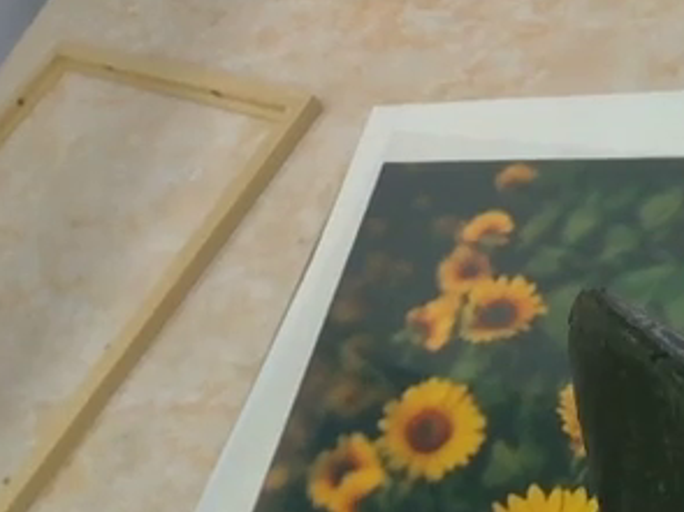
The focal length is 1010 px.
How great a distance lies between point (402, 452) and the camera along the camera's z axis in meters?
0.53

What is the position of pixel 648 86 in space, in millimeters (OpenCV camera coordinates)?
(182, -102, 601)

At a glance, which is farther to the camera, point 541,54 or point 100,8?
point 100,8

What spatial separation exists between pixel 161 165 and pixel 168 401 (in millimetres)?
215

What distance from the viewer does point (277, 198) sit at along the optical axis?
2.255 ft

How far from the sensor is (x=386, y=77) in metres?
0.71

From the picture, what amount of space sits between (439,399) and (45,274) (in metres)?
0.35

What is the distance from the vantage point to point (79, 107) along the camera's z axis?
86.1 cm

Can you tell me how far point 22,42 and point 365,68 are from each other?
1.434 ft

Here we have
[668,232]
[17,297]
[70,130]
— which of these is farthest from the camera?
[70,130]

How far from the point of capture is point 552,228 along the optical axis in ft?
1.88

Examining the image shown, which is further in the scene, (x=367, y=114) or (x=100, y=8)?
(x=100, y=8)

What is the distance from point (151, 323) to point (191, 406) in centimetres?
7.9

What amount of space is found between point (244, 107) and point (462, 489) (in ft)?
1.20

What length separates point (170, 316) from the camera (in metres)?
0.67

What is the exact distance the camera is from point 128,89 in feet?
2.79

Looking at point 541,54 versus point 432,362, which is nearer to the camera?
point 432,362

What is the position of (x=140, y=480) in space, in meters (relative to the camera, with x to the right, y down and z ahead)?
(-0.120, 0.132, 0.599)

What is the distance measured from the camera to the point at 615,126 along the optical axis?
0.59 meters

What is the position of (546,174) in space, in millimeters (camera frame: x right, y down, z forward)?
(119, -49, 597)

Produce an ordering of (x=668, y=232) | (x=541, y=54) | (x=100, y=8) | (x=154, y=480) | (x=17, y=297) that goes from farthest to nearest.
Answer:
(x=100, y=8), (x=17, y=297), (x=541, y=54), (x=154, y=480), (x=668, y=232)

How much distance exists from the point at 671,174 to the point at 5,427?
1.485 ft

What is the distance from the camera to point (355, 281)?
2.013 ft
